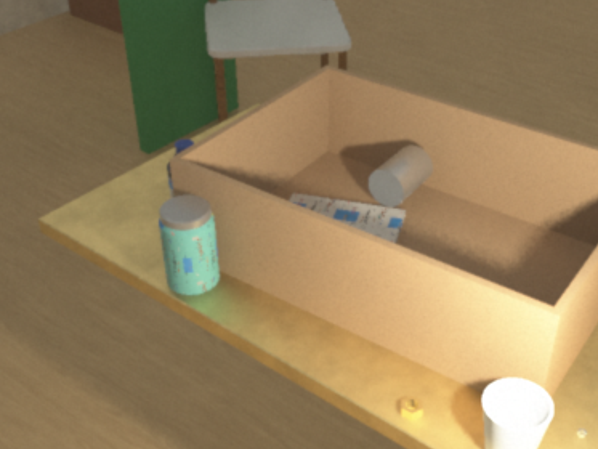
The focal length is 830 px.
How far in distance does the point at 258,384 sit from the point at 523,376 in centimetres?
109.3

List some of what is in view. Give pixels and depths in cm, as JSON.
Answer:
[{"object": "mug", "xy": [400, 175], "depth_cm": 133.0}, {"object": "cup", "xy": [515, 411], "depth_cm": 98.7}, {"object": "jar", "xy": [188, 244], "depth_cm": 117.4}]

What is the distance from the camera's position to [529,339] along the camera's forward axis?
96.9 cm

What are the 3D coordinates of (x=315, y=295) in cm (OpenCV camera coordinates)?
(2.4, 10.0, 117.2)

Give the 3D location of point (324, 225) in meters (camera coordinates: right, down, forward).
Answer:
(0.035, 0.001, 1.090)

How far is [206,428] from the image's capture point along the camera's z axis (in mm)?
1905

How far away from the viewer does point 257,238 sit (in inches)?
46.77

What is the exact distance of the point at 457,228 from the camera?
1354mm

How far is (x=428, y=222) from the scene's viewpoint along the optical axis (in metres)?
1.371

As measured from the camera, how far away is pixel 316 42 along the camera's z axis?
2541mm

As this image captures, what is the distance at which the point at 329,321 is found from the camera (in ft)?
3.873

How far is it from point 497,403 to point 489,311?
10.9 centimetres

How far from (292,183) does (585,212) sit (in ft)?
1.648

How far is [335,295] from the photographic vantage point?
114.5 cm
